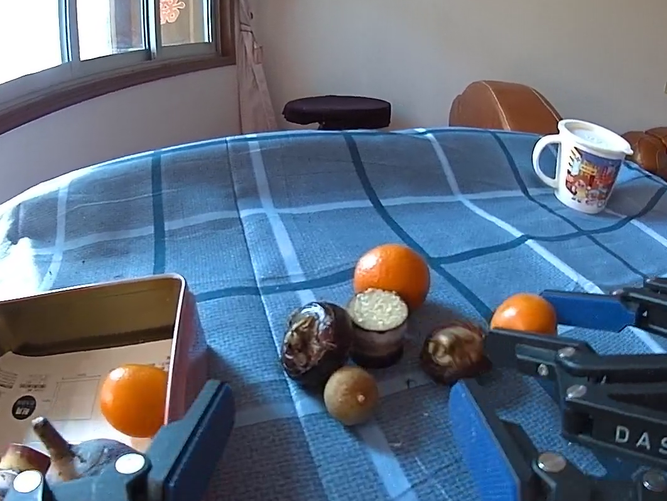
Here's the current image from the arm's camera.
**If the white printed mug were used as a stand-in for the size of the small brown fruit at pixel (350,396), would that overestimate or underestimate the size of the small brown fruit at pixel (350,396)?**
overestimate

**If a camera held a short fixed distance away must tile images to capture a whole object, which of the small brown fruit at pixel (350,396) or the white printed mug would need fewer tiles?**
the small brown fruit

**If the white printed mug were mistakenly moved to exactly where the small brown fruit at pixel (350,396) is, would it shift to the left or right?**
left

**Would pushing the cut dark fruit at pixel (379,329) to the left, as seen from the camera, move it toward the small orange at pixel (523,314)?**
no

**To narrow the gap between the cut dark fruit at pixel (379,329) and the small orange at pixel (523,314) by nudging only the small orange at pixel (523,314), which side of the small orange at pixel (523,314) do you touch, right or left, in the camera's view?**
right

**With the origin at the white printed mug and x increasing to the left in the image, is the small brown fruit at pixel (350,396)'s x coordinate negative or positive?**
positive

